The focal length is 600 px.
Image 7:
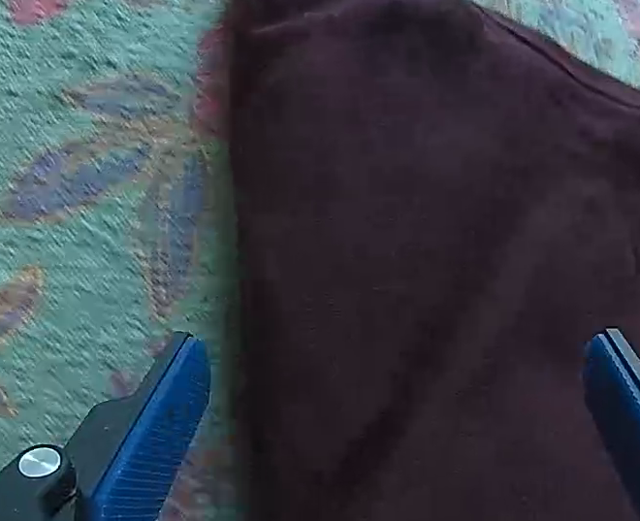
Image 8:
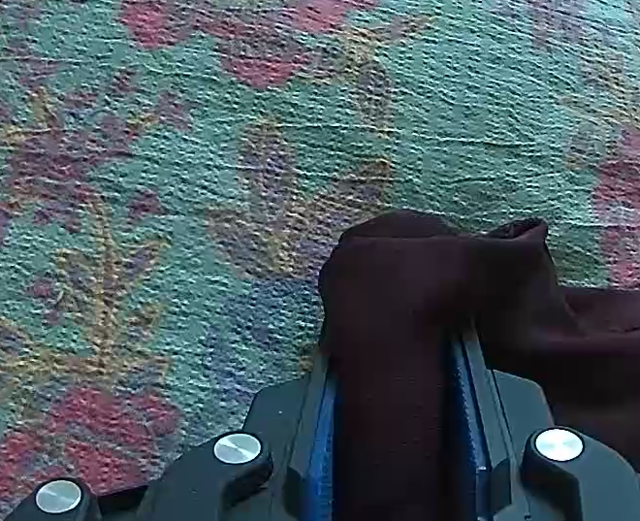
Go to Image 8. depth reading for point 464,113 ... 5.0 inches.
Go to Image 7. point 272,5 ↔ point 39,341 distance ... 4.6 inches.
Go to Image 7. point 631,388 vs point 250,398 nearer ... Point 631,388.
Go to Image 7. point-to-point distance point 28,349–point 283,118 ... 3.5 inches.
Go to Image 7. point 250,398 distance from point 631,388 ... 3.5 inches.
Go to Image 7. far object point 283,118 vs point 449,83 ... Point 449,83.
